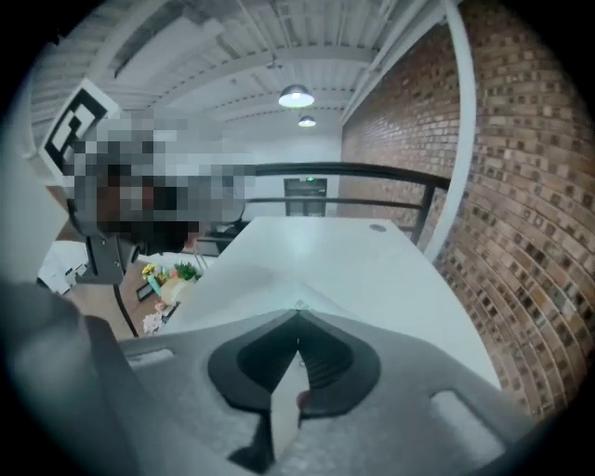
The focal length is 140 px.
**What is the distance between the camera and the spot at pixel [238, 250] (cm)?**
41 cm

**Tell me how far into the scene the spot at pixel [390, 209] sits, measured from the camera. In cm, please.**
163 cm

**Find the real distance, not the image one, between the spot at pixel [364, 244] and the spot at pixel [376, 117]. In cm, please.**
266 cm

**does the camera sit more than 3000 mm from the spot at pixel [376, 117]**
no

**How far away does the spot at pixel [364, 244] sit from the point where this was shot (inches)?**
16 in

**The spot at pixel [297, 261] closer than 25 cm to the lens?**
no

